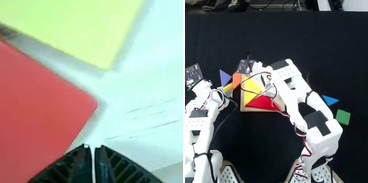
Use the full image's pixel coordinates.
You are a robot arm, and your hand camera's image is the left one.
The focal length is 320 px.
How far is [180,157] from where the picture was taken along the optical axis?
0.145m

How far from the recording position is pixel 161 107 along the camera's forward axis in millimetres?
136

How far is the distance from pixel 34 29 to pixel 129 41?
3.6cm

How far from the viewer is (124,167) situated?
4.56 inches

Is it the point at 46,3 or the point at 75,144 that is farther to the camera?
the point at 75,144

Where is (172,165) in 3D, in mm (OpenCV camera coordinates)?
(37, 34, 146)

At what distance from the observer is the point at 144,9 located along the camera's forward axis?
0.402 ft

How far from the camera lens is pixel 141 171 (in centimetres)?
10.8

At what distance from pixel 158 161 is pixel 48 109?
0.056 metres

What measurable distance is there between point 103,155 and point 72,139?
0.059ft

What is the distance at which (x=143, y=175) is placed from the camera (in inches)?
4.22

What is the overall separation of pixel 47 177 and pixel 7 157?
0.113 feet

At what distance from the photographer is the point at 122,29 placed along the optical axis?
123 millimetres

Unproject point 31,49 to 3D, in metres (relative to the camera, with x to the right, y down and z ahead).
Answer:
(-0.023, -0.016, 0.127)

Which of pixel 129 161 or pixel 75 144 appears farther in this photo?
pixel 75 144

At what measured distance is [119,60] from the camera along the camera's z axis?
0.129 m

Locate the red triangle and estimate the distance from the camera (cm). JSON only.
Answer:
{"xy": [14, 117], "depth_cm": 13.1}
